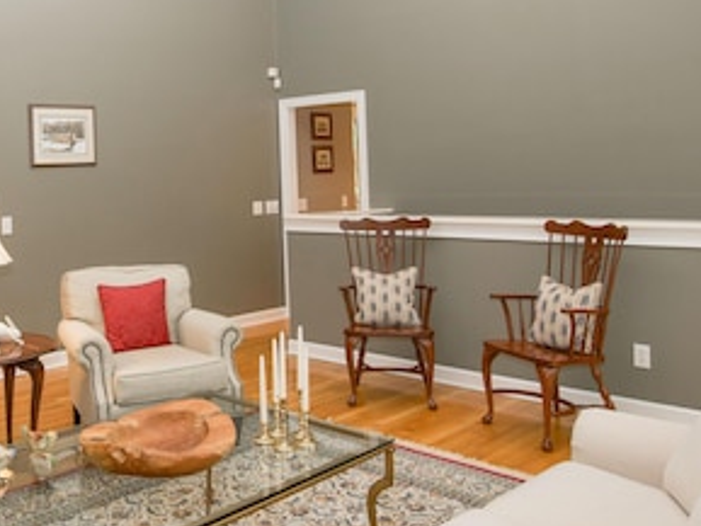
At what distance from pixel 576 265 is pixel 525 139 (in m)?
1.30

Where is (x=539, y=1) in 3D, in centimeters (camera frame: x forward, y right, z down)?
(550, 126, -182)

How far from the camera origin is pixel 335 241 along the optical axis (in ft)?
18.0

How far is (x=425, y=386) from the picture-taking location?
190 inches

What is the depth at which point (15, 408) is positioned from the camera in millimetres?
4210

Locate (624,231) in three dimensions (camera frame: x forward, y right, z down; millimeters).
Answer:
(4317, 1361, -183)

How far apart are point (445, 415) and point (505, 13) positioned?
290cm

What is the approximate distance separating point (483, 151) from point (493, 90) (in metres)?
0.44

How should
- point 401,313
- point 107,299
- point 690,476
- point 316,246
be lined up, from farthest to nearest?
point 316,246 → point 401,313 → point 107,299 → point 690,476

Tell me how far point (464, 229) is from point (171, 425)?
285cm

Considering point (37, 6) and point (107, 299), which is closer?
point (107, 299)

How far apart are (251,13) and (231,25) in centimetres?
27

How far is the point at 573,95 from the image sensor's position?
547 cm

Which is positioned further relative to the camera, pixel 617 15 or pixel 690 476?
pixel 617 15

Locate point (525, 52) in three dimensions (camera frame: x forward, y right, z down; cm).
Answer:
(559, 118, -149)

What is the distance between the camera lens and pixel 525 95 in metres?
5.63

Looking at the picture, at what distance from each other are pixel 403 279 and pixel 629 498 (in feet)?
8.35

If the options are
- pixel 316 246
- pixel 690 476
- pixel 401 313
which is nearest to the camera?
pixel 690 476

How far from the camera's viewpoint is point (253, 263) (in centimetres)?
675

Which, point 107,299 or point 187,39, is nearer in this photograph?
point 107,299

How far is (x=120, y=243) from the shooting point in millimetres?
5580

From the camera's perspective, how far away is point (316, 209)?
25.5 feet

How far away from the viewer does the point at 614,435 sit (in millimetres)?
2592
